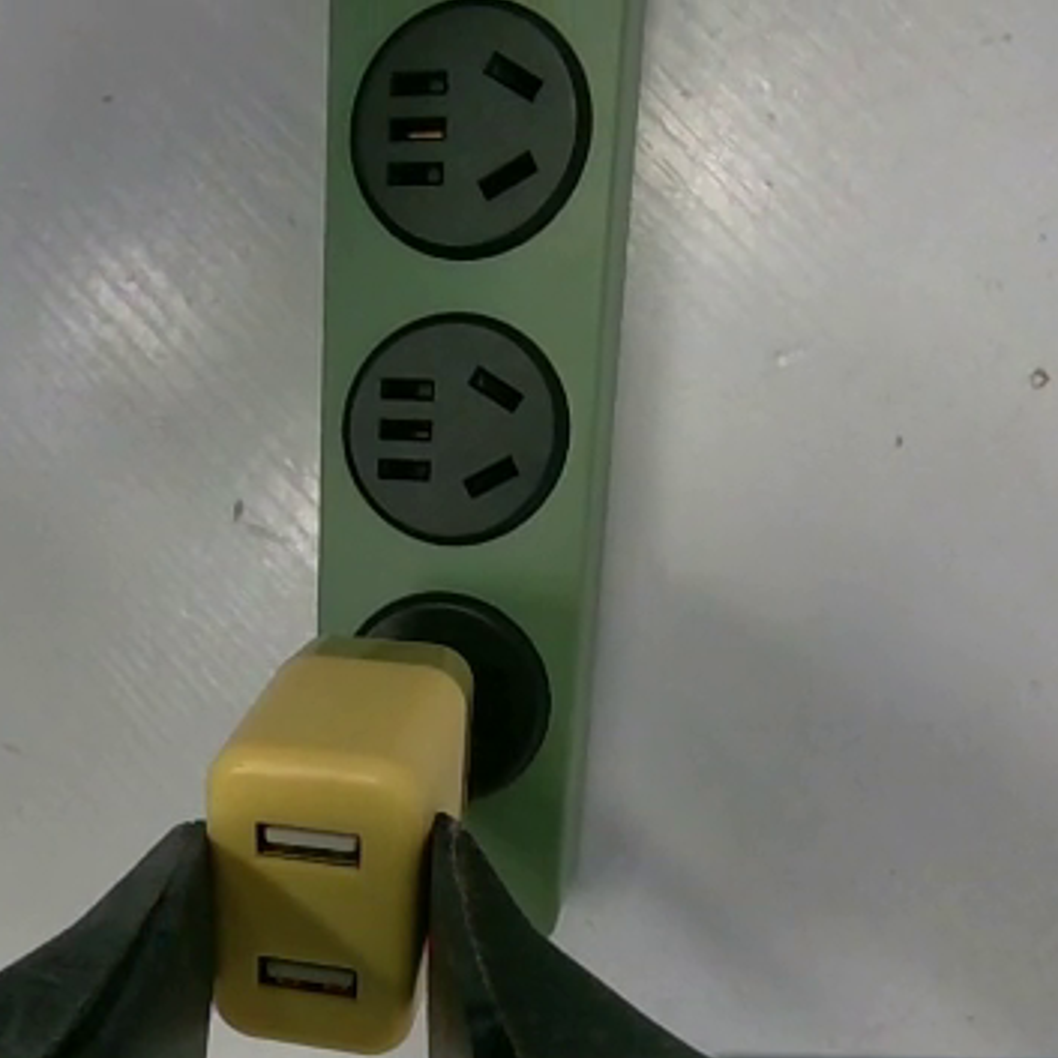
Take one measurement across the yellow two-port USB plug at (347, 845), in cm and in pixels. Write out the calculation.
Physical span ≈ 2.5 cm
Edge pixels: (209, 835), (424, 852)
Apparent span = sqrt((424 - 209)^2 + (852 - 835)^2) = 216 px
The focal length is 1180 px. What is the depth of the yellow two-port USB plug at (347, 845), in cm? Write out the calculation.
Distance from the camera = focal length * physical span / apparent span = 1180 * 2.5 / 216 = 13.7 cm
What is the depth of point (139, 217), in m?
0.22
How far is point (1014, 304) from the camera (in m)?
0.19
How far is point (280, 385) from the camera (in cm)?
22.4
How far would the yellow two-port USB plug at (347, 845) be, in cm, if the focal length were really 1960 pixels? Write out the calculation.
Distance from the camera = focal length * physical span / apparent span = 1960 * 2.5 / 216 = 22.7 cm
